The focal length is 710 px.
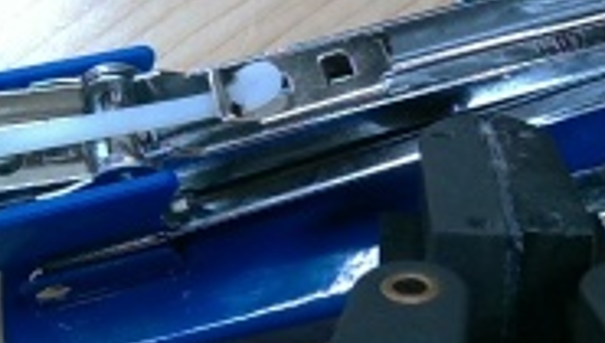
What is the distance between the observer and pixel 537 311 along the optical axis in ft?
0.21

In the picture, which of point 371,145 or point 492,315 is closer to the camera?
point 492,315

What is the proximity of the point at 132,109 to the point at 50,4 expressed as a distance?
2.87 inches

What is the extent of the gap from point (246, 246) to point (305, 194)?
14mm

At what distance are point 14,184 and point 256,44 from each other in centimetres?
6.7

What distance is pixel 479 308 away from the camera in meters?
0.06

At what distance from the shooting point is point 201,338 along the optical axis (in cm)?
10.6

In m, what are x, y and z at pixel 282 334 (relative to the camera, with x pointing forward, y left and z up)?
(0.108, 0.002, -0.024)

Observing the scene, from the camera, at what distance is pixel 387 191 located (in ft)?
0.35

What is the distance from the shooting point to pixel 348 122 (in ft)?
0.33

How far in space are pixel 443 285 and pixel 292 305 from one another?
49mm

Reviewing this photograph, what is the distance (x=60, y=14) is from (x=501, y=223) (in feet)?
0.41

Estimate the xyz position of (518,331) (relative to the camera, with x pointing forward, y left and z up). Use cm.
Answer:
(6.4, -2.0, -1.5)

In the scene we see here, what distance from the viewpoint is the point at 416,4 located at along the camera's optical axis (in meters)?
0.15

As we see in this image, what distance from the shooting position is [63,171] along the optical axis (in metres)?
0.10

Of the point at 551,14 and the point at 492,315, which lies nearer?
the point at 492,315

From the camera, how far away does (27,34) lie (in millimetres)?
158

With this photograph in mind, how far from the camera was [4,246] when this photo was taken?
0.317 ft

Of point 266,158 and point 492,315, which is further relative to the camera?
point 266,158

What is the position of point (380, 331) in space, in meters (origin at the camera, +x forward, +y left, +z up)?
(0.056, -0.006, -0.013)
